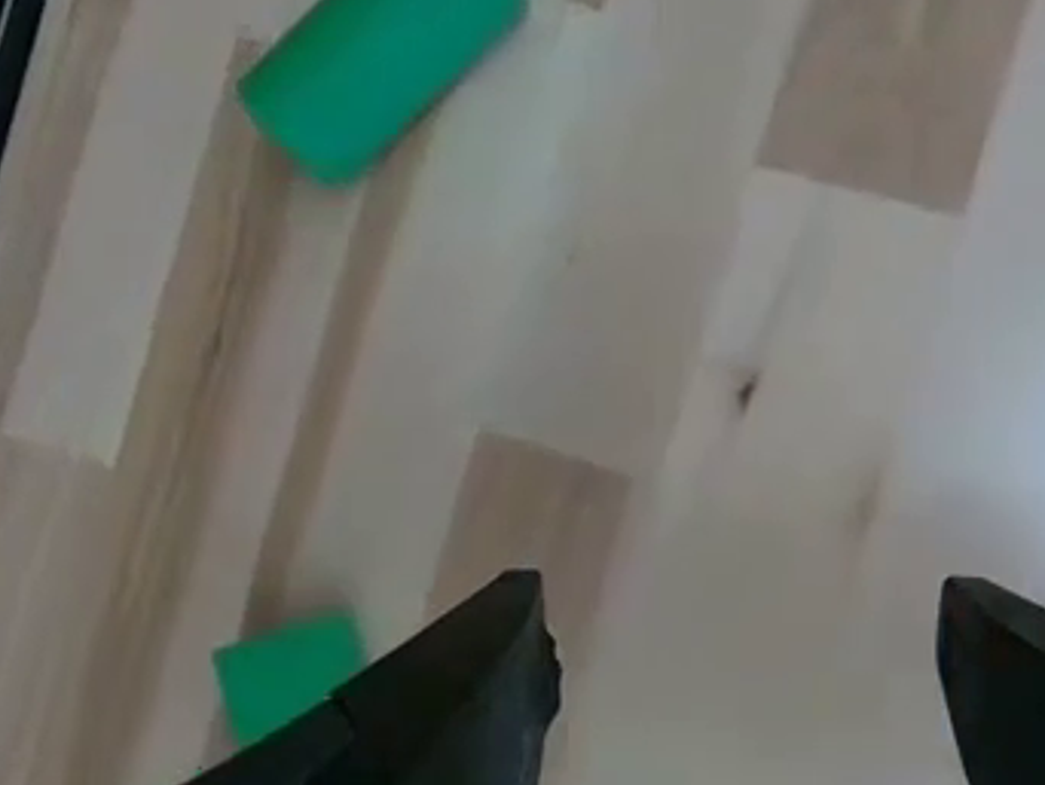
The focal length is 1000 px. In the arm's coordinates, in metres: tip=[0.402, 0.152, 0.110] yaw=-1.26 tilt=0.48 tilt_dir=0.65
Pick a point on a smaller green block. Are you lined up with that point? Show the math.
Smaller green block: at (285, 676)
Where the gripper would land: (788, 579)
Offset right in the picture ≈ -0.110 m
Offset up in the picture ≈ -0.022 m
Picture right, in the arm's axes = (cos(yaw), sin(yaw)) = (cos(-1.26), sin(-1.26)) = (0.306, -0.952)
Picture up, in the arm's axes = (-sin(yaw), cos(yaw)) = (0.952, 0.306)
Move = offset right * picture right + offset up * picture up = -0.110 * (0.306, -0.952) + (-0.022) * (0.952, 0.306) = (-0.055, 0.098) m
Goal = tip + move = (0.402, 0.152) + (-0.055, 0.098) = (0.347, 0.250) m
Length of the move = sqrt((-0.055)^2 + 0.098^2) = 0.112 m
Lined up (within 0.02 m)? 0.112 >= 0.02, so no
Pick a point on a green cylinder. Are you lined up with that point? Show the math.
Green cylinder: at (383, 35)
Where the gripper would land: (788, 579)
Offset right in the picture ≈ -0.083 m
Offset up in the picture ≈ 0.113 m
Picture right, in the arm's axes = (cos(yaw), sin(yaw)) = (cos(-1.26), sin(-1.26)) = (0.306, -0.952)
Picture up, in the arm's axes = (-sin(yaw), cos(yaw)) = (0.952, 0.306)
Move = offset right * picture right + offset up * picture up = -0.083 * (0.306, -0.952) + 0.113 * (0.952, 0.306) = (0.082, 0.114) m
Goal = tip + move = (0.402, 0.152) + (0.082, 0.114) = (0.484, 0.266) m
Length of the move = sqrt(0.082^2 + 0.114^2) = 0.140 m
Lined up (within 0.02 m)? 0.140 >= 0.02, so no
